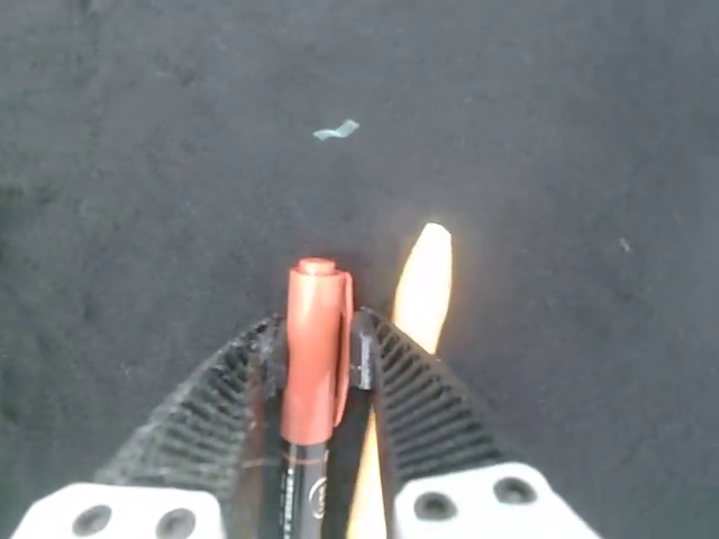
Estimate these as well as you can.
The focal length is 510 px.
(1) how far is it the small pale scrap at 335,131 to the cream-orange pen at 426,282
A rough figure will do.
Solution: 4 centimeters.
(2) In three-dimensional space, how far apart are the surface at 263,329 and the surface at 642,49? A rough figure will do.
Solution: 12 centimeters.
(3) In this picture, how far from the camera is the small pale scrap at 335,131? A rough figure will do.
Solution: 12 centimeters.
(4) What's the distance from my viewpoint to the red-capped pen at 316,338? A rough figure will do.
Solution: 12 centimeters.
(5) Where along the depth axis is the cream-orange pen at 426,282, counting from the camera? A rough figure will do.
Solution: 13 centimeters.
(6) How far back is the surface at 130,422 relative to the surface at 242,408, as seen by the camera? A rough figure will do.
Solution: 3 centimeters.
